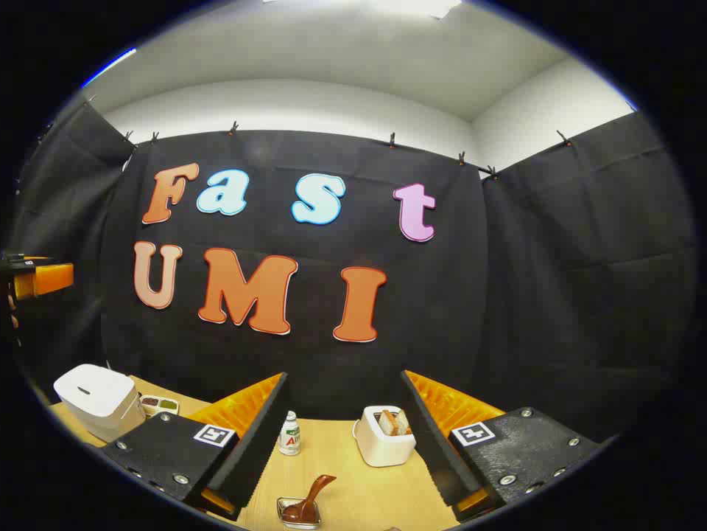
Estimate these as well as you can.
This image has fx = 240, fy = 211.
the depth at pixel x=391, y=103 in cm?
136.1 cm
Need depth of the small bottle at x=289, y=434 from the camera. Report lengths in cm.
44.0 cm
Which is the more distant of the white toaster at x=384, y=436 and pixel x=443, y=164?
pixel x=443, y=164
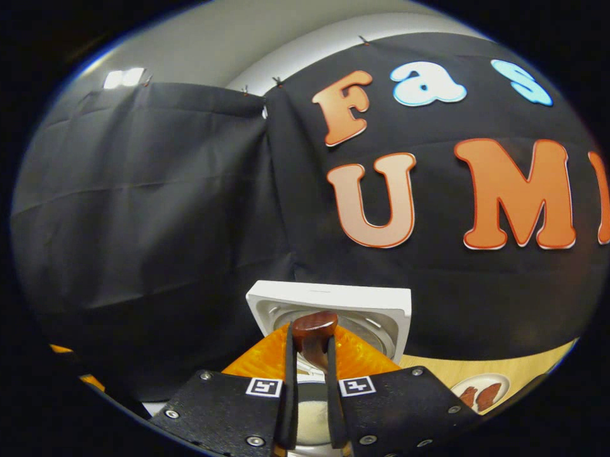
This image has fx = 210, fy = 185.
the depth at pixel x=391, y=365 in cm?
7.3 cm
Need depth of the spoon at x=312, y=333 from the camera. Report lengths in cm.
10.8 cm
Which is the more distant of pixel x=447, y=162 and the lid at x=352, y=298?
pixel x=447, y=162
